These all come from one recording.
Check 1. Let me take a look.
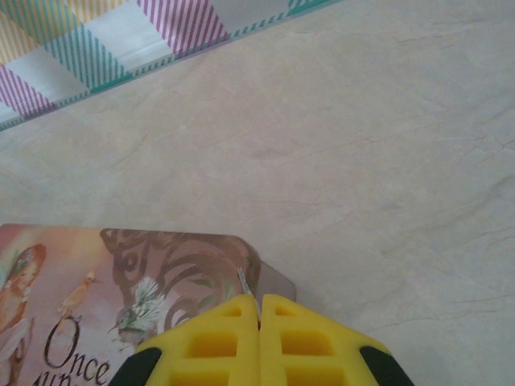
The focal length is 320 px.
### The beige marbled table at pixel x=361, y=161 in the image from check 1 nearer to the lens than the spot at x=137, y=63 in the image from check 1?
Yep

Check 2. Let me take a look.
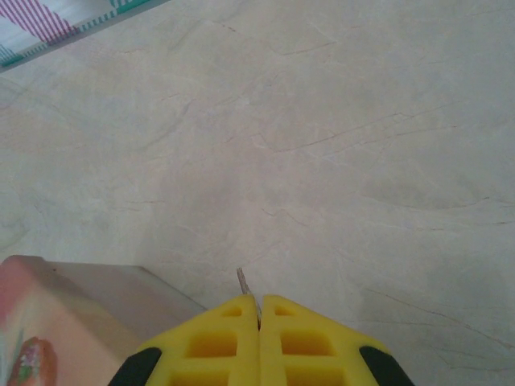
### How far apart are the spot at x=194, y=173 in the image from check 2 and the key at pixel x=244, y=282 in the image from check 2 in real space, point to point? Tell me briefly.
Straight line: 3.4 inches.

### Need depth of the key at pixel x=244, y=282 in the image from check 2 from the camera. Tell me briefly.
Close to 7.3 inches.

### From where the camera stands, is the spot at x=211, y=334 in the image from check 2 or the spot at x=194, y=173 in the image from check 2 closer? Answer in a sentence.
It's the spot at x=211, y=334 in the image from check 2.

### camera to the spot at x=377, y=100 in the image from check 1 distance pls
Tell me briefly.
10.5 inches or so.

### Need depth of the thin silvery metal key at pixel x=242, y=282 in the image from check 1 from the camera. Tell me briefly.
About 5.9 inches.

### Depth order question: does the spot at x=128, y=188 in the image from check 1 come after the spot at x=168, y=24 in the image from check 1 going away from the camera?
Nope

